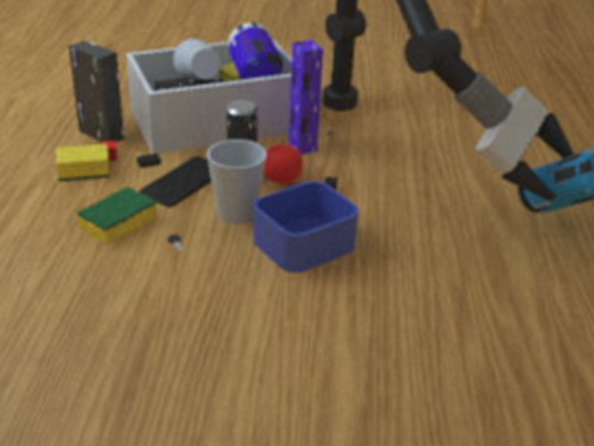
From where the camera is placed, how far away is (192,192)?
131.4 centimetres

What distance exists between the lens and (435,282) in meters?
1.15

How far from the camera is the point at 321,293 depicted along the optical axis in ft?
3.66

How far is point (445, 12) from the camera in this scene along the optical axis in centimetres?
214.2

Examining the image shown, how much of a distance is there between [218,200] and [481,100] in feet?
1.38

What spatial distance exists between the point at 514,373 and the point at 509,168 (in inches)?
12.33

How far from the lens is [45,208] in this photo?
126.6 cm

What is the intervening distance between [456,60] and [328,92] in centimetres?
48.4

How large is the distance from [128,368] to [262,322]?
189 millimetres

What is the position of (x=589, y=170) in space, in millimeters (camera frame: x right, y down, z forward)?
(416, -75, 1153)

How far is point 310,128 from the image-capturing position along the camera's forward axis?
1426mm

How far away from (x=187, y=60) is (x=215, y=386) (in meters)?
0.72

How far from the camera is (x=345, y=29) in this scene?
1511 mm

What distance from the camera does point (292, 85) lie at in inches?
55.51

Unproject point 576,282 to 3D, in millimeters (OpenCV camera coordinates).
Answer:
(400, 84, 1163)

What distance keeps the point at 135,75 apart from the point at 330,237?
0.55 meters

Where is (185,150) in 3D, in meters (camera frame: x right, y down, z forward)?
(-0.206, -0.134, 1.447)

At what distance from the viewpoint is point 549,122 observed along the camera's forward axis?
120.5cm
